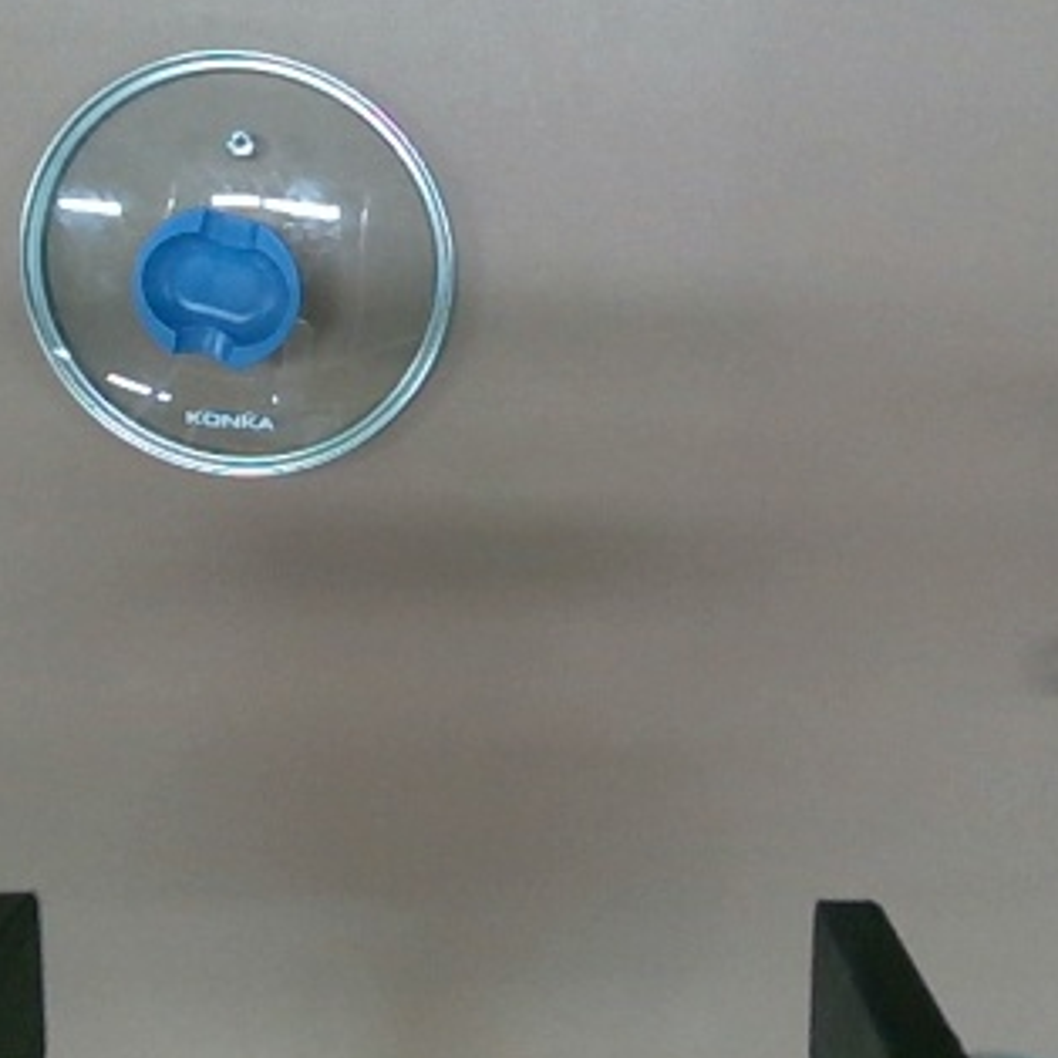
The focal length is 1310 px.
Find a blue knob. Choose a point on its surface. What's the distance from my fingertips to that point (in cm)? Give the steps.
Where the fingertips would meet: at (434, 922), depth ≈ 16.4 cm
Blue knob: at (217, 288), depth ≈ 47.4 cm
Forward = object depth - fingertip depth = 47.4 - 16.4 = 31.0 cm
Right of the fingertips ≈ -9.8 cm
Down from the fingertips ≈ -11.3 cm
Distance = √(forward² + right² + down²) = √(31.0² + (-9.8)² + (-11.3)²) = 34.4 cm
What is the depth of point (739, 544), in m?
0.571
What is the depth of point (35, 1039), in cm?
15.0
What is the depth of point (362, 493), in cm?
55.7
